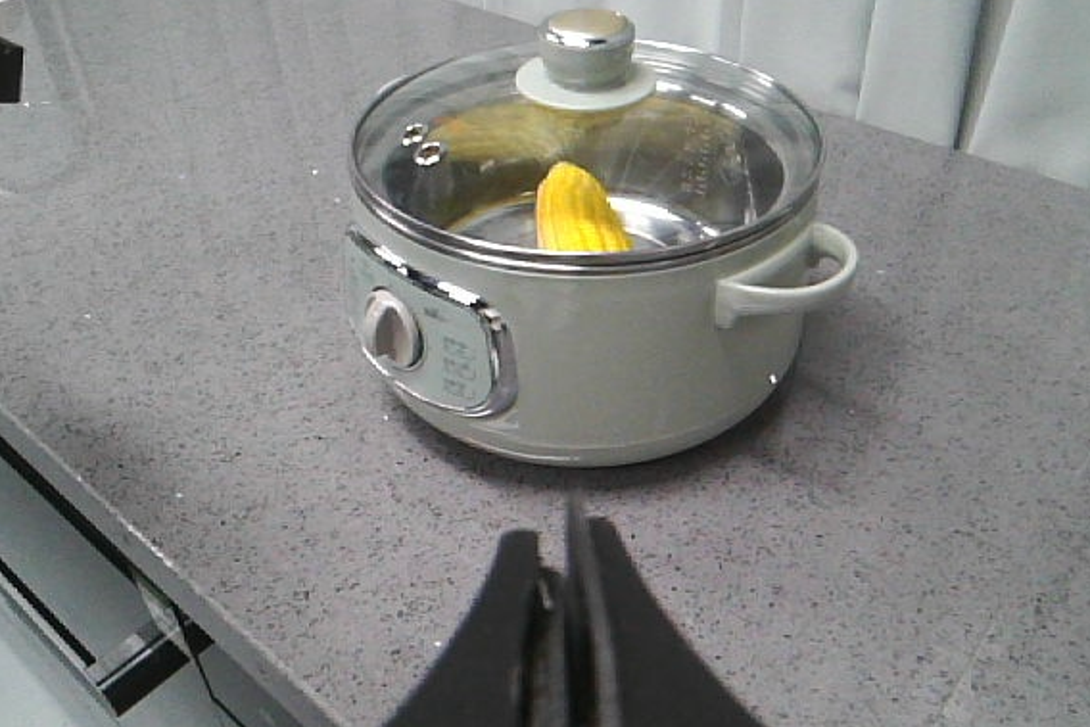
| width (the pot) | 24.1 cm |
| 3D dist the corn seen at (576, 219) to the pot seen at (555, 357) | 11.8 cm |
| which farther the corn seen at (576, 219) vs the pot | The corn |
